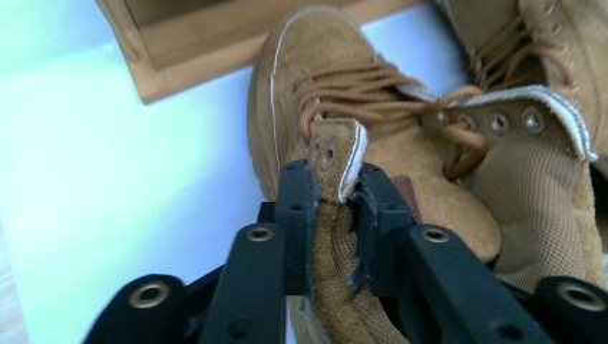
Question: How much farther from the viewer is the spot at x=238, y=182 than the spot at x=350, y=237, in cm? Format: JSON
Answer: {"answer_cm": 14.6}

Question: Between the spot at x=218, y=217 and the spot at x=181, y=62, which is at greater depth? Format: JSON
Answer: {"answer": "spot at x=181, y=62"}

Question: What's the z-distance of the spot at x=119, y=277 from the camera, in cm? Format: JSON
Answer: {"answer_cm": 20.4}

Question: What's the camera depth reading for the spot at x=93, y=119, in cm? Format: JSON
Answer: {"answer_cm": 24.6}

